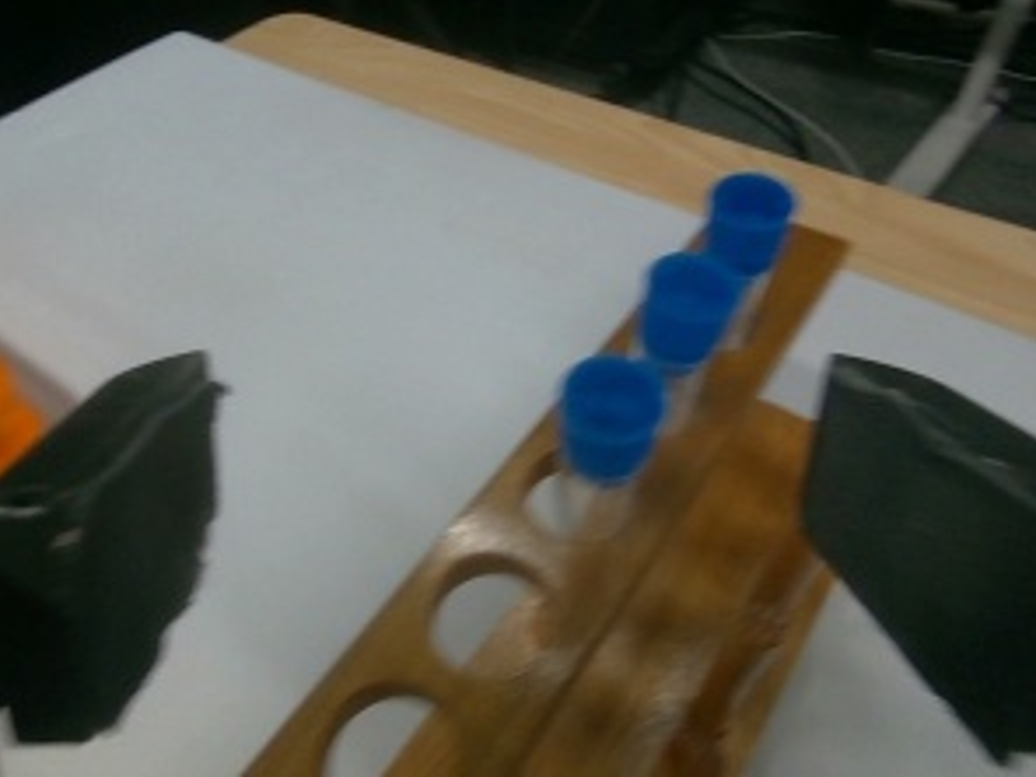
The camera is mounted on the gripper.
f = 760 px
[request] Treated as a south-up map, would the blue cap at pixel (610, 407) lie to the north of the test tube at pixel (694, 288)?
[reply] yes
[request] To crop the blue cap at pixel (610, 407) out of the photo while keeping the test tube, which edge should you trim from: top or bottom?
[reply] bottom
